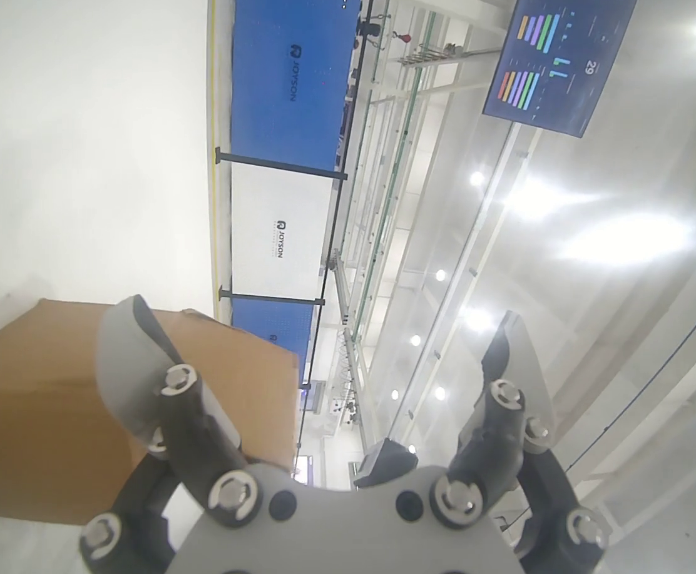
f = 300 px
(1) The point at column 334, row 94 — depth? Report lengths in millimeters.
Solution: About 2584 millimeters.
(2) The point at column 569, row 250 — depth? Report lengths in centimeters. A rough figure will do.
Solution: About 392 centimeters.
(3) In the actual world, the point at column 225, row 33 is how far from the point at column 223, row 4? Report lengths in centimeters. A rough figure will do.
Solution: About 19 centimeters.
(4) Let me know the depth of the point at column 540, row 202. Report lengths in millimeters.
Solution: About 4157 millimeters.
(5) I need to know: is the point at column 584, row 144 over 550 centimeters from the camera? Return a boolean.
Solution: False
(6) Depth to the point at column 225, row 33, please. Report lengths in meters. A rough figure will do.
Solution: About 2.41 meters.
